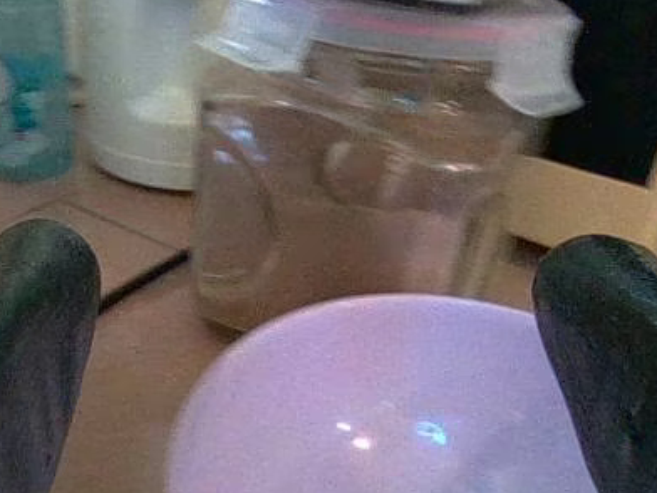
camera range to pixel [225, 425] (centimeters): 16.8
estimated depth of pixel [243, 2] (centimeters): 22.7
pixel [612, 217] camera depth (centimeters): 33.6
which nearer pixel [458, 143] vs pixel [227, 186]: pixel [458, 143]
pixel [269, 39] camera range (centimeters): 22.7
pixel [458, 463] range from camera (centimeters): 21.0
